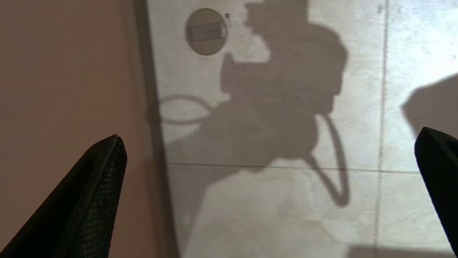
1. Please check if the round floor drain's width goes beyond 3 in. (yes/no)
No
